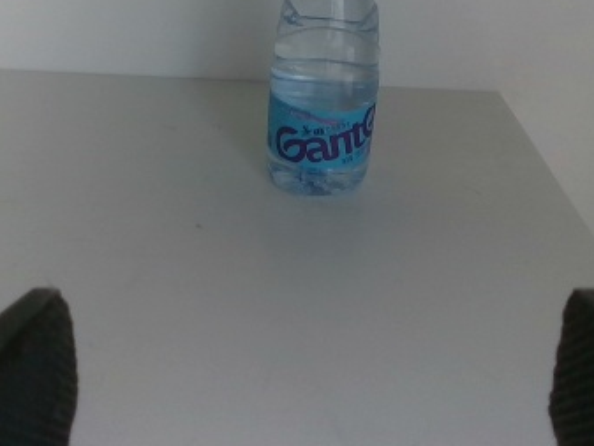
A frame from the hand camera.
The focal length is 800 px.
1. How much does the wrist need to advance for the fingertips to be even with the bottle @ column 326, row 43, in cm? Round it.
36
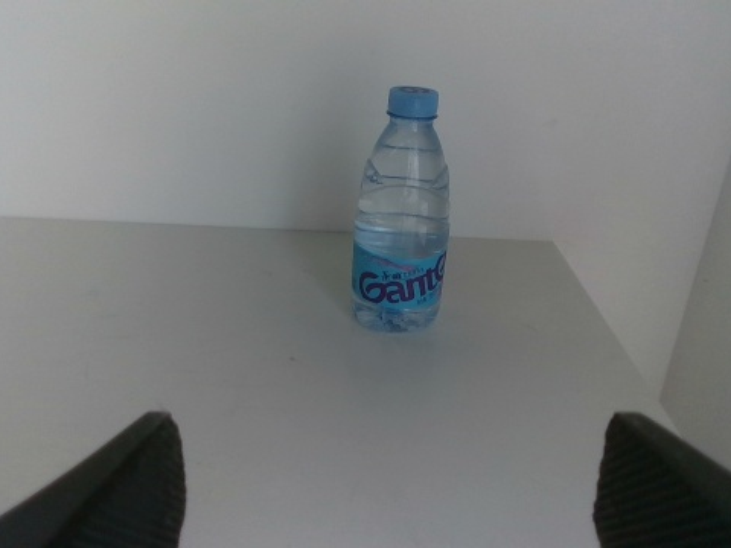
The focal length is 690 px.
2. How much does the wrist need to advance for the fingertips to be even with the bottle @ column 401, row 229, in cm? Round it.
35
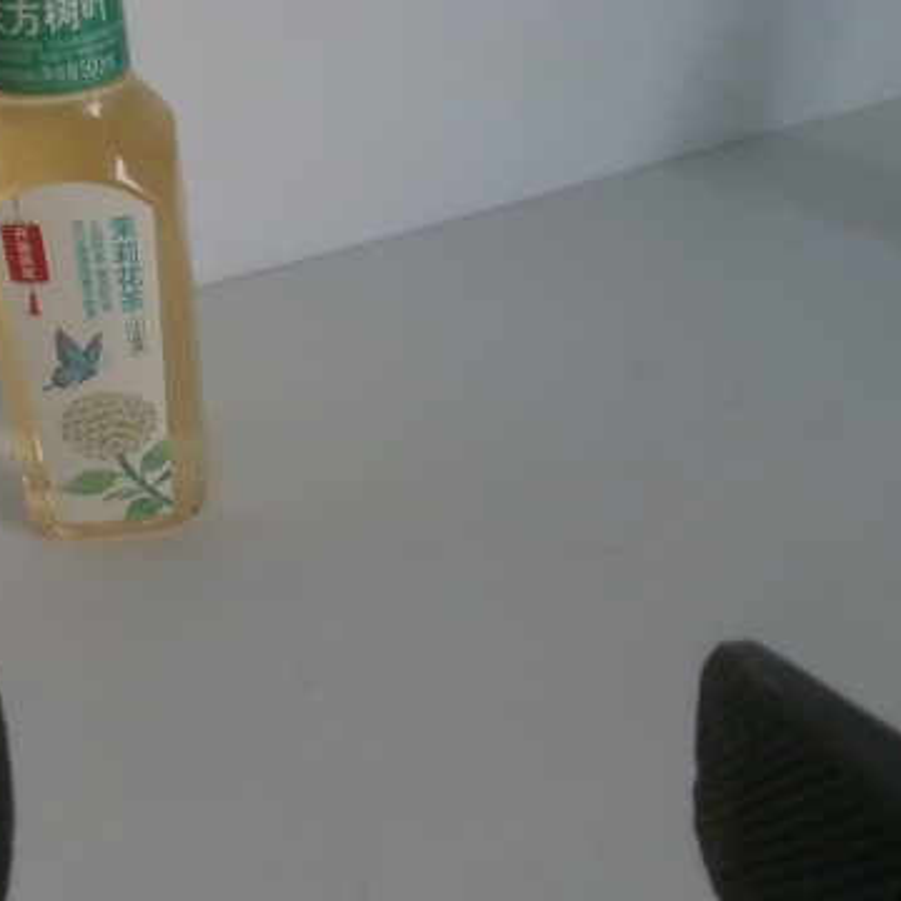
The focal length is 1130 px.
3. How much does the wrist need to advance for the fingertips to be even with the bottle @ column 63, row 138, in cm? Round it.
20
